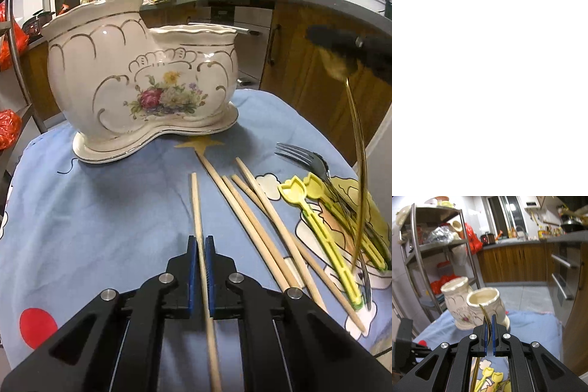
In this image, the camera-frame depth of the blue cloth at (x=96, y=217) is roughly 13.4 cm.
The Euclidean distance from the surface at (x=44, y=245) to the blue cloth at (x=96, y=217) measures 5.6 cm.
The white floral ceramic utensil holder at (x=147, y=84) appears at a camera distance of 12.0 cm.
